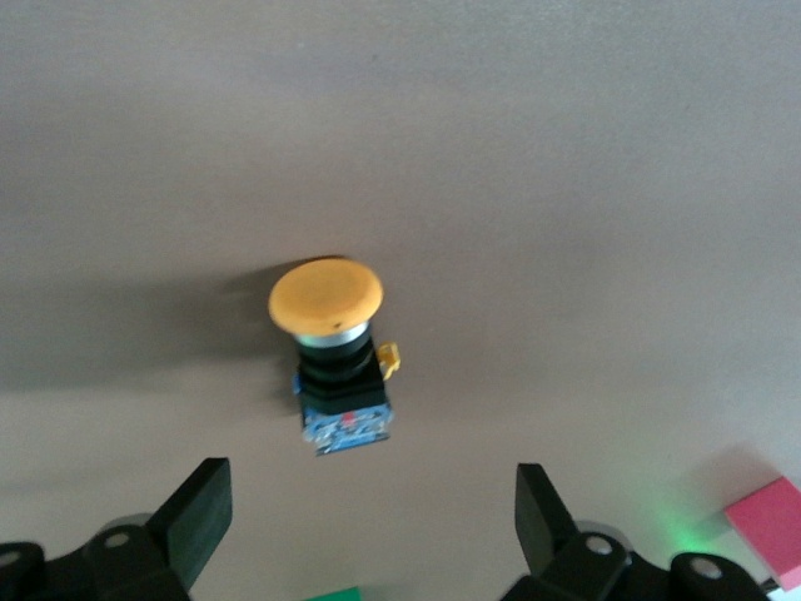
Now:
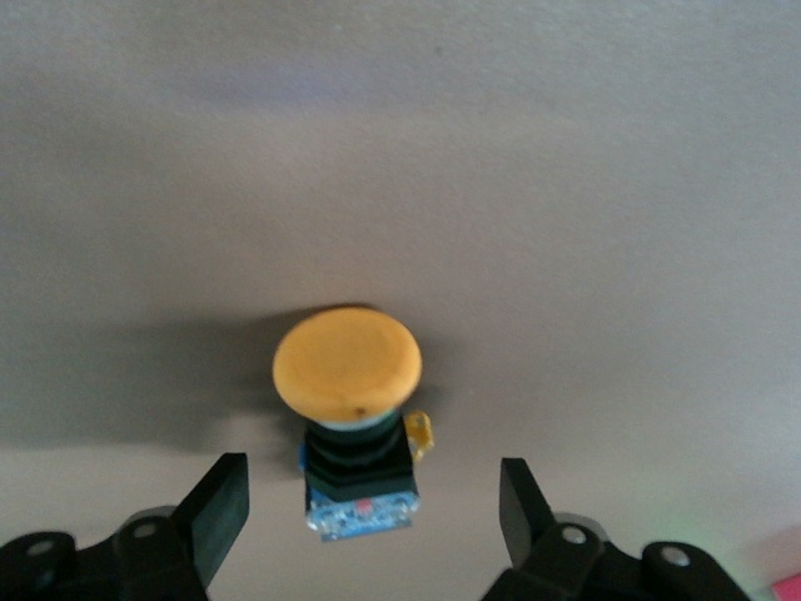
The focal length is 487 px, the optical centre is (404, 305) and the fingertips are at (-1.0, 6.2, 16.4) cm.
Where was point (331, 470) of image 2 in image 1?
[319, 386]
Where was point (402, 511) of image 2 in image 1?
[380, 424]
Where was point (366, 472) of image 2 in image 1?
[348, 386]
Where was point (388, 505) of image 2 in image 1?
[368, 418]
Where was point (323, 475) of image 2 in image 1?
[314, 392]
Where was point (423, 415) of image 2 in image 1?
[391, 344]
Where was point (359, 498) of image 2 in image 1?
[344, 412]
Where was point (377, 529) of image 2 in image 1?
[361, 441]
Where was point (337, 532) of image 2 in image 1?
[328, 446]
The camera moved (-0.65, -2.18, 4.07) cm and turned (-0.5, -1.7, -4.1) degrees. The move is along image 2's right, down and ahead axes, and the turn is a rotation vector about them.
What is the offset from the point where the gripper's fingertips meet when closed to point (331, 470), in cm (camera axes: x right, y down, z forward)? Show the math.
Same point in image 1: (319, 386)
Lens distortion: small
With the camera's turn undone = (319, 386) rotated by (0.5, 1.7, 4.1) degrees = (329, 376)
Parallax in y = 376 − 470 = -94 px
Pixels from centre = 376 − 305 = 71 px
Depth = (focal length × move down − pixels from centre × move ahead) ÷ parallax = (487 × (-2.18) − 71 × 4.07) ÷ (-94) = (-1061.66 − 288.97) ÷ (-94) = -1350.63 ÷ (-94) = 14.4 cm
Right of the camera = (x − centre x) × depth ÷ focal length = (331 − 404) × 14.4 ÷ 487 = -2.2 cm
Down from the camera = (y − centre y) × depth ÷ focal length = (470 − 305) × 14.4 ÷ 487 = 4.9 cm
Offset = (right, down, depth) − fingertips = (-2.2, 4.9, 14.4) − (-1.0, 6.2, 16.4) = (-1.2, -1.3, -2.0) cm
Between the fingers? maybe
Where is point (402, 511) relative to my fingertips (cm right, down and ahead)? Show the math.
Same point in image 1: (380, 424)
Lens distortion: small
With the camera's turn undone = (380, 424) rotated by (0.5, 1.7, 4.1) degrees = (386, 418)
Parallax in y = 418 − 511 = -93 px
Pixels from centre = 418 − 305 = 113 px
Depth = (focal length × move down − pixels from centre × move ahead) ÷ parallax = (487 × (-2.18) − 113 × 4.07) ÷ (-93) = (-1061.66 − 459.91) ÷ (-93) = -1521.57 ÷ (-93) = 16.4 cm
Right of the camera = (x − centre x) × depth ÷ focal length = (402 − 404) × 16.4 ÷ 487 = -0.1 cm
Down from the camera = (y − centre y) × depth ÷ focal length = (511 − 305) × 16.4 ÷ 487 = 6.9 cm
Offset = (right, down, depth) − fingertips = (-0.1, 6.9, 16.4) − (-1.0, 6.2, 16.4) = (0.9, 0.7, 0.0) cm
Between the fingers? yes
